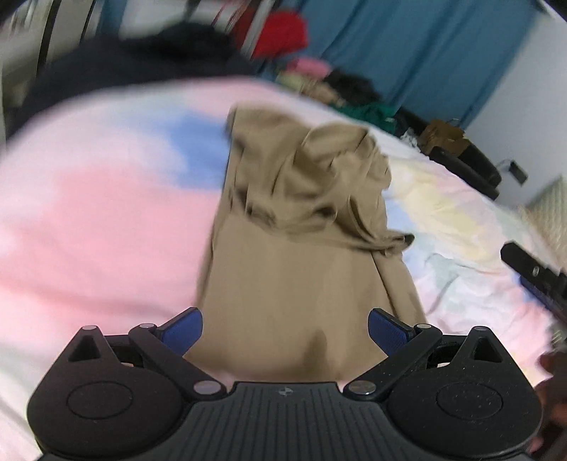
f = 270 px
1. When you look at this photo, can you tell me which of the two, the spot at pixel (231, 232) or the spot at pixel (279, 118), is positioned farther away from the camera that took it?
The spot at pixel (279, 118) is the farther one.
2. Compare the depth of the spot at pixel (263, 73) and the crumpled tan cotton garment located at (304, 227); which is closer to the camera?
Should be the crumpled tan cotton garment located at (304, 227).
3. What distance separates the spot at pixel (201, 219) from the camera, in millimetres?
246 millimetres from the camera.
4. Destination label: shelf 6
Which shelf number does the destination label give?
Shelf 6.
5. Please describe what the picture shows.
The picture shows a rumpled tan garment lying on a pastel multicoloured surface, with black gripper parts in the foreground and other items blurred in the background.
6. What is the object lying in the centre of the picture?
It is a crumpled tan garment.
